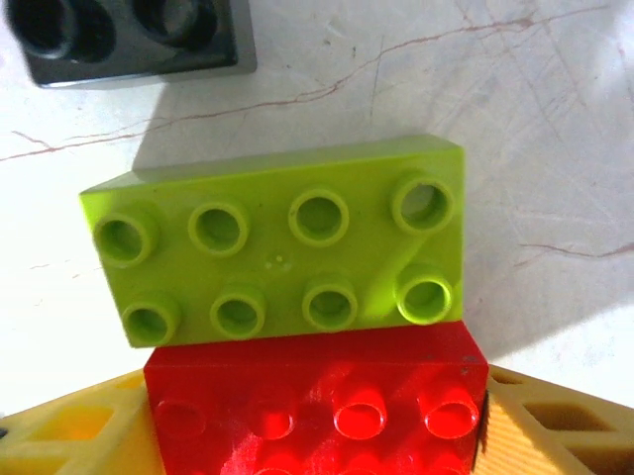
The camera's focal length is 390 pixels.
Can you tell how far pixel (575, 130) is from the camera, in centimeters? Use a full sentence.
Measured from the camera, pixel (575, 130) is 7.7 cm away.
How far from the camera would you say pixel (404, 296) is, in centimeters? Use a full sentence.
The camera is separated from pixel (404, 296) by 6.4 cm.
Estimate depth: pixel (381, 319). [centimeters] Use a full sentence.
The distance between the lens and pixel (381, 319) is 6.9 cm.
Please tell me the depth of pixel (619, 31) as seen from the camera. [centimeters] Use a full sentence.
From where the picture was taken, pixel (619, 31) is about 7.0 cm away.
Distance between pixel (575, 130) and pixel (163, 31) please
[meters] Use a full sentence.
Pixel (575, 130) and pixel (163, 31) are 0.077 m apart.
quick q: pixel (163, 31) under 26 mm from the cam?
no
